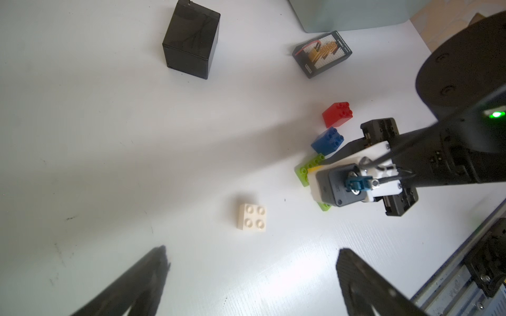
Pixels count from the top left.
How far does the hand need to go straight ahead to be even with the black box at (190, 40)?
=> About 25.6 centimeters along the axis.
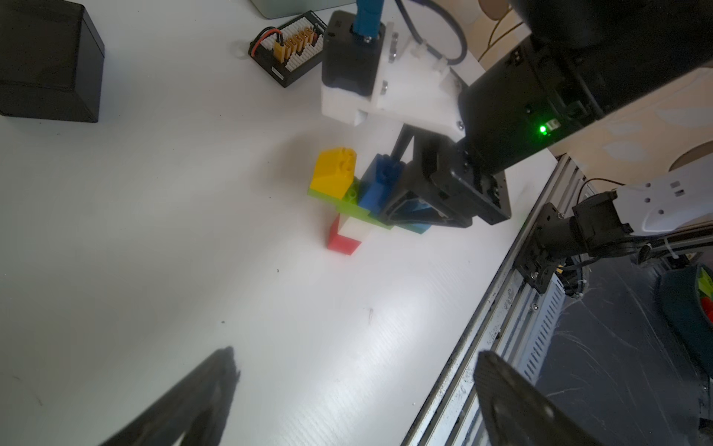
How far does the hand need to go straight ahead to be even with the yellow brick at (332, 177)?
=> About 16.6 centimeters along the axis.
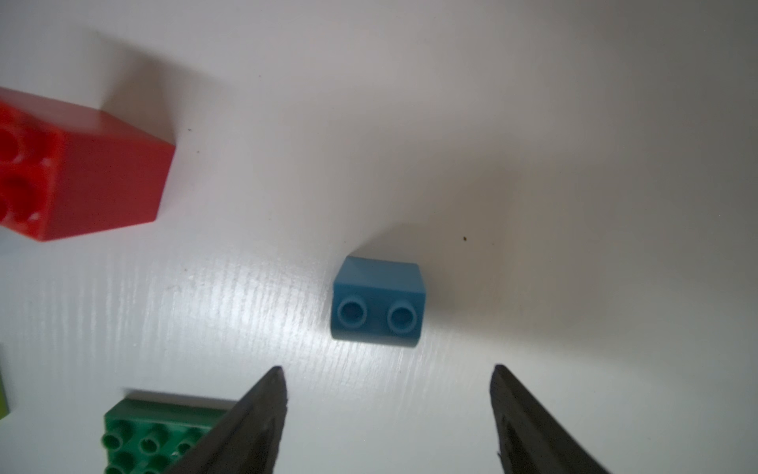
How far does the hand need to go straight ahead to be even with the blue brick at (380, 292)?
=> About 0.8 centimeters along the axis.
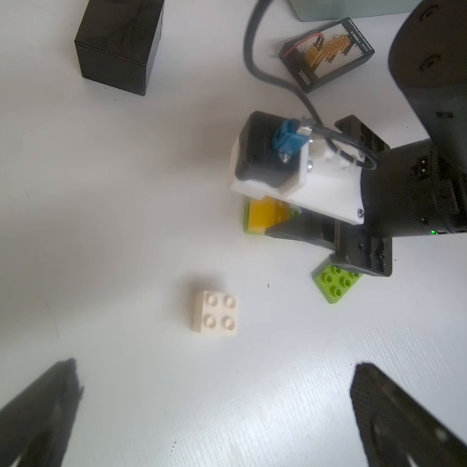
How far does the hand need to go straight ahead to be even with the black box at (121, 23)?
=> About 27.1 centimeters along the axis.
